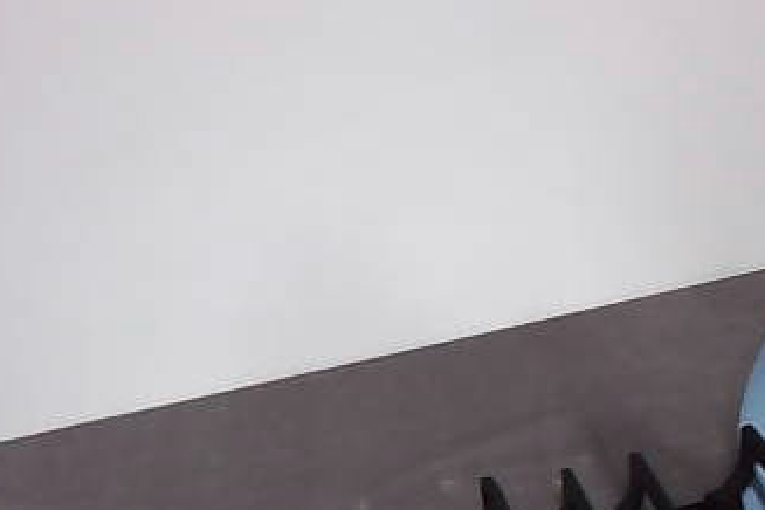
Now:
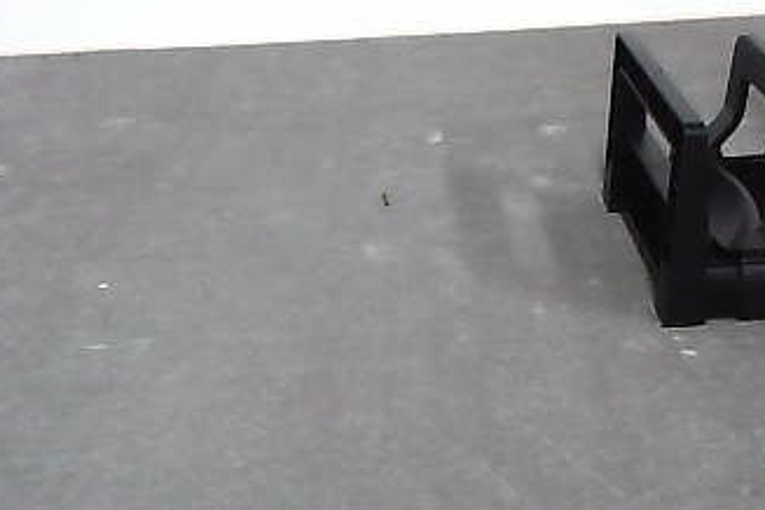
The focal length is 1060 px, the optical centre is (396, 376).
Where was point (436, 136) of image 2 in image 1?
[364, 505]
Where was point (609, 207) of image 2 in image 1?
out of view
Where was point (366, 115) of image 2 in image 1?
[308, 484]
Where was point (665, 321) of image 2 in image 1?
out of view
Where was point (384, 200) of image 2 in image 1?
out of view
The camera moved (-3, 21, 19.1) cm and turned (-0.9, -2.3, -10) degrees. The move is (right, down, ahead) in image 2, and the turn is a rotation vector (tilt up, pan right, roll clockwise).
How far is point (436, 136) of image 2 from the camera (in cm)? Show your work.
Match in image 1: (364, 505)
Lens distortion: small
Without the rotation = (364, 505) rotated by (0.9, 2.3, 10) degrees = (386, 484)
Disparity in y = 484 - 136 = 348 px
Pixels from centre = 484 - 376 = 108 px
Depth = (focal length * move down - pixels from centre * move ahead) / disparity = (1060 * 21 - 108 * 19.1) / 348 = (22260 - 2062.8) / 348 = 20197.2 / 348 = 58.0 cm
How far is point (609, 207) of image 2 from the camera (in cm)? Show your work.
Match in image 1: out of view, so can't triangulate
Depth ~ 49.2 cm
